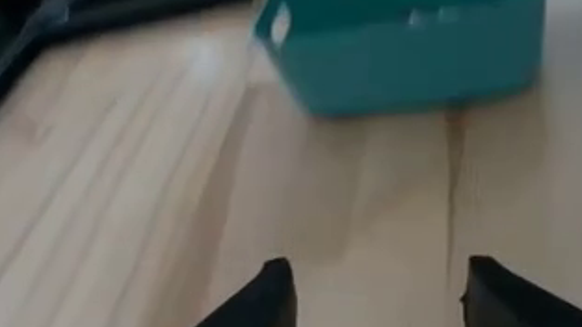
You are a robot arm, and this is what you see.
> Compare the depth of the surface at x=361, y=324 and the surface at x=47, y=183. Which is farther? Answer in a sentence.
Checking the surface at x=361, y=324 against the surface at x=47, y=183, the farther from the camera turns out to be the surface at x=47, y=183.
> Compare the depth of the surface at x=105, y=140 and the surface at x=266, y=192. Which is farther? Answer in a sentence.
Checking the surface at x=105, y=140 against the surface at x=266, y=192, the farther from the camera turns out to be the surface at x=105, y=140.
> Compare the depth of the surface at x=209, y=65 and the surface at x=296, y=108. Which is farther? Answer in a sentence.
Checking the surface at x=209, y=65 against the surface at x=296, y=108, the farther from the camera turns out to be the surface at x=209, y=65.
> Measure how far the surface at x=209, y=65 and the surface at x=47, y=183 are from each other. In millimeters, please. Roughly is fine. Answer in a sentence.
The vector from the surface at x=209, y=65 to the surface at x=47, y=183 has a length of 140 millimeters.
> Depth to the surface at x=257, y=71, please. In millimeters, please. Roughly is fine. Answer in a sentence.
The distance between the lens and the surface at x=257, y=71 is 419 millimeters.
